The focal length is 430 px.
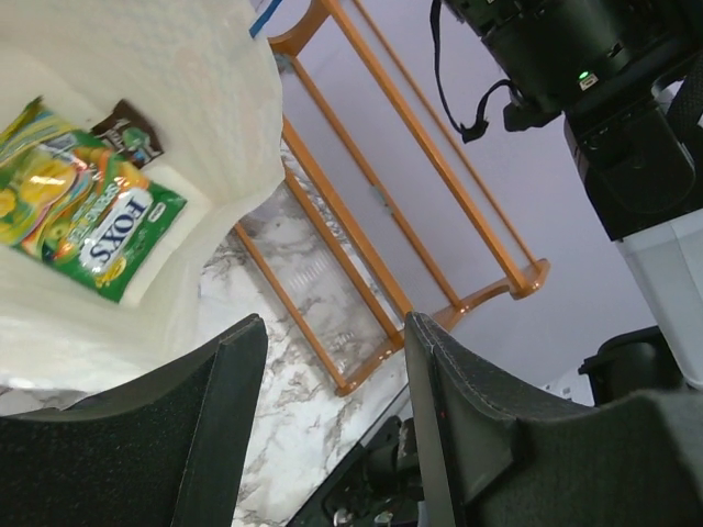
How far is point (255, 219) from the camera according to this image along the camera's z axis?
66.2cm

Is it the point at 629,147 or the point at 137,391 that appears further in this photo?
the point at 629,147

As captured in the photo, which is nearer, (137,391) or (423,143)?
(137,391)

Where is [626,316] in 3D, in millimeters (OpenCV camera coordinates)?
(406, 71, 640)

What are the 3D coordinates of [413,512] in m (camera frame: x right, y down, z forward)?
(0.075, 0.314, 0.552)

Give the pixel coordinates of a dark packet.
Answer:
[130, 130]

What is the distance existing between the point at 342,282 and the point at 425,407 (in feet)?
2.086

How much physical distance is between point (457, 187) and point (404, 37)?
33.5 centimetres

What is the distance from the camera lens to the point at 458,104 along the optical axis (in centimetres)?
68.7

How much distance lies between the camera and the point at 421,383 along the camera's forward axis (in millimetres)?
115

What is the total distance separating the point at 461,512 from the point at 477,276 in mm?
634

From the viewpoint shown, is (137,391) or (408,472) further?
(408,472)

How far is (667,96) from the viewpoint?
0.658 ft

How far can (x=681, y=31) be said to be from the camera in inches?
6.98

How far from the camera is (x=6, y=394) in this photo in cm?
37.7

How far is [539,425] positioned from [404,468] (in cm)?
52.3

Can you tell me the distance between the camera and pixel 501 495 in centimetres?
6.1

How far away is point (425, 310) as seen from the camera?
2.153ft
